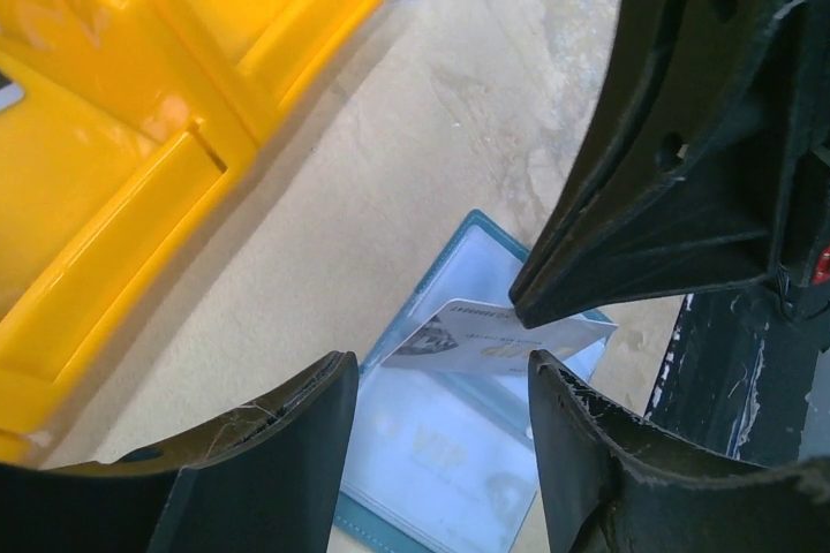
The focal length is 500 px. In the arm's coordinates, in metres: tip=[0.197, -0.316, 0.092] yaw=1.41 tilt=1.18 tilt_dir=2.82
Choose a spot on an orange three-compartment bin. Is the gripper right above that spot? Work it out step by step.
Orange three-compartment bin: pixel (134, 92)
Spot straight below the gripper: (383, 388)
Offset right in the picture: about -0.104 m
Offset up in the picture: about 0.094 m
Picture right, in the arm's axes = (cos(yaw), sin(yaw)) = (cos(1.41), sin(1.41)) = (0.160, 0.987)
Picture up, in the arm's axes = (-sin(yaw), cos(yaw)) = (-0.987, 0.160)
Move = offset right * picture right + offset up * picture up = -0.104 * (0.160, 0.987) + 0.094 * (-0.987, 0.160) = (-0.109, -0.088) m
New position = tip + move = (0.197, -0.316) + (-0.109, -0.088) = (0.088, -0.404) m
Length of the move = sqrt((-0.109)^2 + (-0.088)^2) = 0.140 m
Lined up (within 0.02 m)? 0.140 >= 0.02, so no
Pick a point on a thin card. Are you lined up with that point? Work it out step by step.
Thin card: pixel (474, 339)
Spot straight below the gripper: (383, 388)
Offset right in the picture: about 0.023 m
Offset up in the picture: about 0.015 m
Picture right, in the arm's axes = (cos(yaw), sin(yaw)) = (cos(1.41), sin(1.41)) = (0.160, 0.987)
Picture up, in the arm's axes = (-sin(yaw), cos(yaw)) = (-0.987, 0.160)
Move = offset right * picture right + offset up * picture up = 0.023 * (0.160, 0.987) + 0.015 * (-0.987, 0.160) = (-0.011, 0.025) m
New position = tip + move = (0.197, -0.316) + (-0.011, 0.025) = (0.186, -0.291) m
Length of the move = sqrt((-0.011)^2 + 0.025^2) = 0.027 m
Lined up (within 0.02 m)? 0.027 >= 0.02, so no
